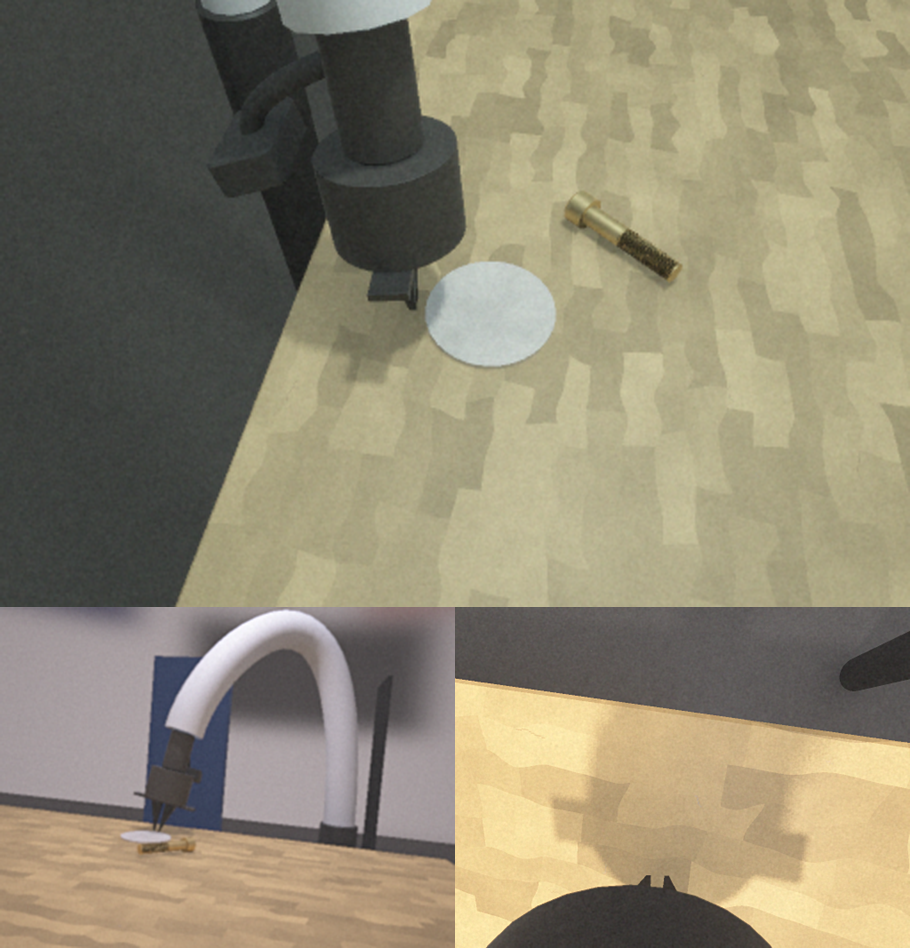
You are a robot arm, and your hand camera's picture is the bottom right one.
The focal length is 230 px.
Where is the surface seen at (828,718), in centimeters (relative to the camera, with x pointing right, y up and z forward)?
(43.2, 17.6, 67.2)

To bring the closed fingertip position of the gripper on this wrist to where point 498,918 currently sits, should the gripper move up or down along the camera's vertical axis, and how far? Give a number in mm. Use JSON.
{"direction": "down", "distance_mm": 43}

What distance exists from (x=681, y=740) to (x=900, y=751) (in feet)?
0.290

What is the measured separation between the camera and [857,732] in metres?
0.667

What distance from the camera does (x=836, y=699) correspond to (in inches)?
25.82

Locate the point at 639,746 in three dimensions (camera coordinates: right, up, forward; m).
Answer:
(-0.021, 0.015, 0.108)

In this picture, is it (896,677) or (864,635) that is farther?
(864,635)

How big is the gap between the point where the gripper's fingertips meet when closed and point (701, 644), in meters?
0.728

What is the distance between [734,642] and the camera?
2.188ft

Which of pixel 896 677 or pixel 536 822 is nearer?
pixel 536 822

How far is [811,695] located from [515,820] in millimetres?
763

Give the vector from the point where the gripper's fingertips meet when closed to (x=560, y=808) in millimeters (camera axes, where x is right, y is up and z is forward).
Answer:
(-54, 37, 4)

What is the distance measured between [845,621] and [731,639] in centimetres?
30.3

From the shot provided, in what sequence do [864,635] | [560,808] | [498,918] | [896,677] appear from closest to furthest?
[560,808], [498,918], [896,677], [864,635]

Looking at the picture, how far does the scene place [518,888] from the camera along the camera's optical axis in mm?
145

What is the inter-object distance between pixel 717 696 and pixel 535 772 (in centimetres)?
66.8

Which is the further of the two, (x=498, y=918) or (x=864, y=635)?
(x=864, y=635)

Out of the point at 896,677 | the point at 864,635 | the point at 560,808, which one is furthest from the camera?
the point at 864,635

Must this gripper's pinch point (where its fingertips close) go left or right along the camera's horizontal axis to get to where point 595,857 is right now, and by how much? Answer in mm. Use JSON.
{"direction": "left", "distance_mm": 36}

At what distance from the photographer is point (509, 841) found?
137 mm

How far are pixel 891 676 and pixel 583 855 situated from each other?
2.128 feet

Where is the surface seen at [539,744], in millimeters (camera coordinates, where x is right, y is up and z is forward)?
(-74, 17, 117)

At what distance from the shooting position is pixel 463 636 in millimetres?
811

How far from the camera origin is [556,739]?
115 mm

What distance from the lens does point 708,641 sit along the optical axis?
67.8 cm

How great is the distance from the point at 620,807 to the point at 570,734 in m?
0.045

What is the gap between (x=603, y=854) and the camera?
0.127m
